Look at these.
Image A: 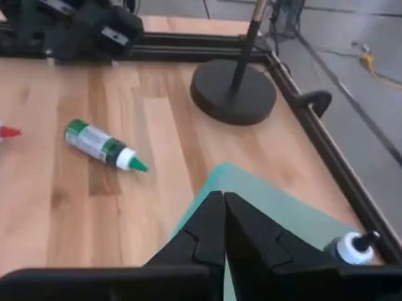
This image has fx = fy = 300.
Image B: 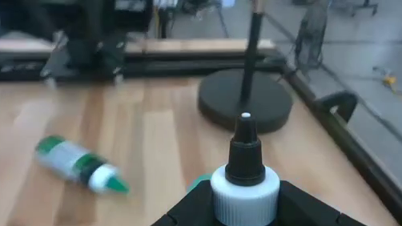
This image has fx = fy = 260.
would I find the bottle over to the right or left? left
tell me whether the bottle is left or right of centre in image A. left
